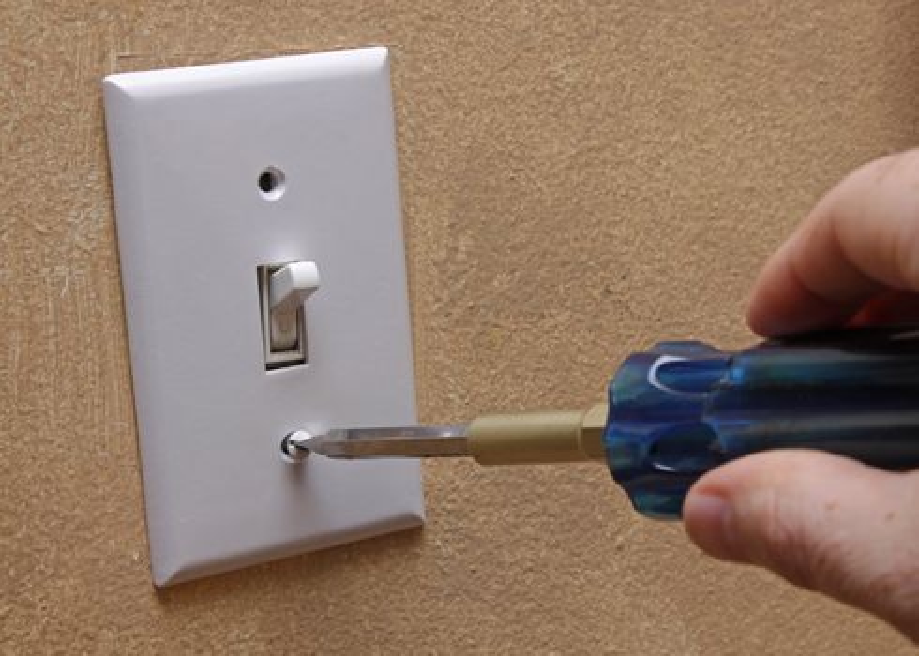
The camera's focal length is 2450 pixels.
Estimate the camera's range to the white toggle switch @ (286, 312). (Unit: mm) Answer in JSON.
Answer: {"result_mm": 560}
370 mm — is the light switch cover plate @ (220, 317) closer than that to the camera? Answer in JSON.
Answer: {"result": false}
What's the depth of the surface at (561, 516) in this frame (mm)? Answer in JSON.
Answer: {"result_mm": 636}
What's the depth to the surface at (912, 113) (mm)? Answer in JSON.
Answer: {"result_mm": 725}
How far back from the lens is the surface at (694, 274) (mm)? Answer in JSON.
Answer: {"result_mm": 661}
